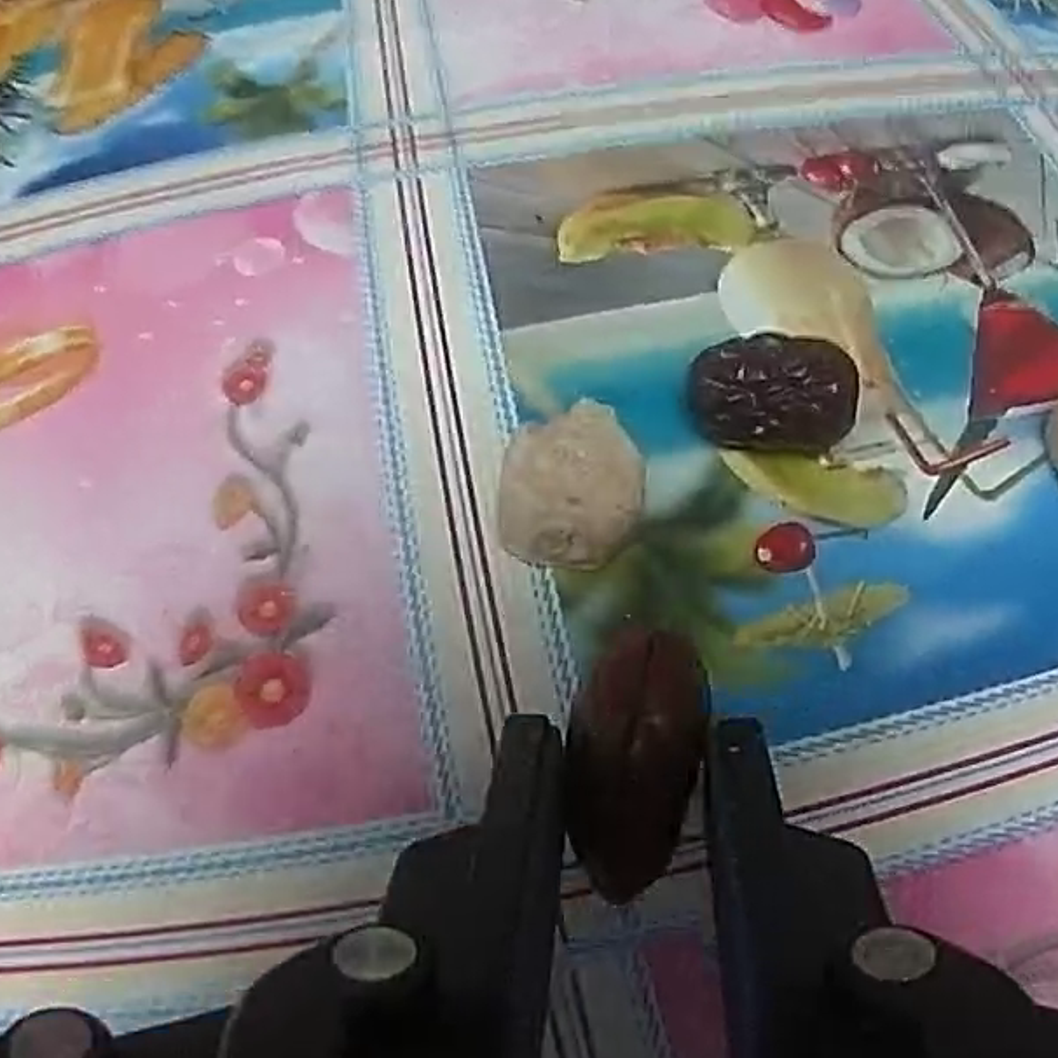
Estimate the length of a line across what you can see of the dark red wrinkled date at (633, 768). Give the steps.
True size ~ 3.3 cm
Edges: (617, 903), (651, 631)
Size in pixels = sqrt((651 - 617)**2 + (903 - 631)**2) = 274 px
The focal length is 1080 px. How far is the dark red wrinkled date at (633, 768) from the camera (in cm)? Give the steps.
Depth = focal length * true size / size in pixels = 1080 * 3.3 / 274 = 13.0 cm
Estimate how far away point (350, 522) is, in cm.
16.4
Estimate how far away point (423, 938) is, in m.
0.082
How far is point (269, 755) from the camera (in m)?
0.141
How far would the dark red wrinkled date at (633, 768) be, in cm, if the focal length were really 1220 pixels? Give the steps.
Depth = focal length * true size / size in pixels = 1220 * 3.3 / 274 = 14.7 cm
